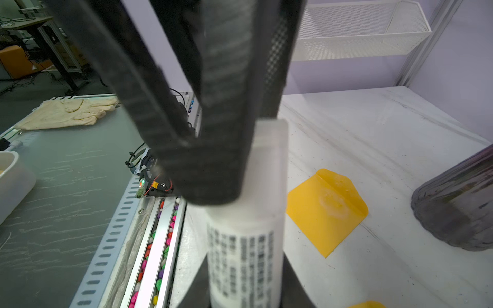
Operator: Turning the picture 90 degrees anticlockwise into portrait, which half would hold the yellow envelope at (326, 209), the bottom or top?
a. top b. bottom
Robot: a
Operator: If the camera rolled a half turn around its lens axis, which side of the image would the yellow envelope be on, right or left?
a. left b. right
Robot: a
